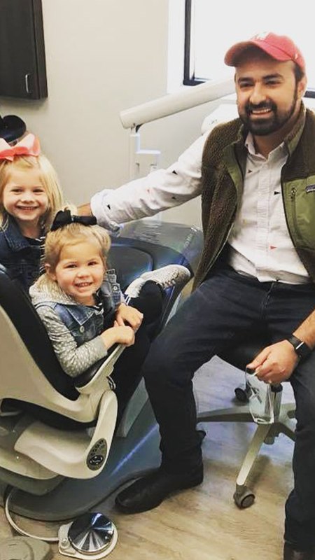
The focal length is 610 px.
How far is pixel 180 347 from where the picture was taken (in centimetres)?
158

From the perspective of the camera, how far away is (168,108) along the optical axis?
81.4 inches

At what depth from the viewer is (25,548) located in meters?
1.48

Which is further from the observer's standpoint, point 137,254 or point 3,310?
point 137,254

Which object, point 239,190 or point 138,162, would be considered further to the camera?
point 138,162

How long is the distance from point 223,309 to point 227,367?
27.7 inches

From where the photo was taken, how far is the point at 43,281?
1394 millimetres

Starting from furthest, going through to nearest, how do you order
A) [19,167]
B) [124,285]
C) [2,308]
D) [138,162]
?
[138,162] → [124,285] → [19,167] → [2,308]

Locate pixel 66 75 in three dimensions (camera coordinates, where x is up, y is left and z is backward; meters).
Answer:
(0.94, 0.42, -2.77)

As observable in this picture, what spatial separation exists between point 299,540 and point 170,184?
3.28 ft

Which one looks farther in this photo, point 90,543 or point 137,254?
point 137,254

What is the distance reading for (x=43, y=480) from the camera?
1.60 m

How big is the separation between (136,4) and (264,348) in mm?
1649

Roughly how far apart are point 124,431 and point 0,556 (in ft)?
1.63

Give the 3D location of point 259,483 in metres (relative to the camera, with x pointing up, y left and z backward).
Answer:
(-0.59, -0.29, -1.76)

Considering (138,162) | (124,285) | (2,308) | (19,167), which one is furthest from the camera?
(138,162)

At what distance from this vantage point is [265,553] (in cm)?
153

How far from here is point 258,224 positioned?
1632mm

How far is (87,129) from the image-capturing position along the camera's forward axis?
284cm

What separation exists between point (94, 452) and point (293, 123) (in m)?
0.94

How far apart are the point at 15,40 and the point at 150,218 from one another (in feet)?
3.60

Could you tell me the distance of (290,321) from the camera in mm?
1574

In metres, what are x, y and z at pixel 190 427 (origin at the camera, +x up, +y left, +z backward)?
(-0.39, -0.09, -1.63)
